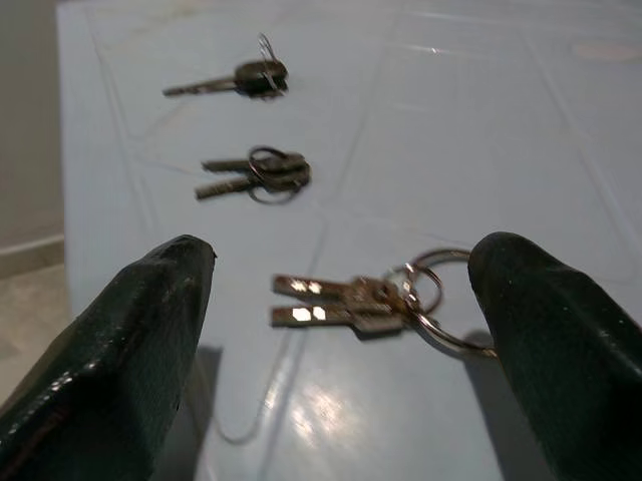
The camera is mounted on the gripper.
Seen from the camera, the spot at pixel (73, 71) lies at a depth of 28cm.
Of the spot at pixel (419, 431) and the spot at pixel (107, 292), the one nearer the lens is the spot at pixel (107, 292).
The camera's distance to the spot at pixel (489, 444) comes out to 10cm.
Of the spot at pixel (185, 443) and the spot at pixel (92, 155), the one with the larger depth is the spot at pixel (92, 155).
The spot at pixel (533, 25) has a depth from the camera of 38cm.
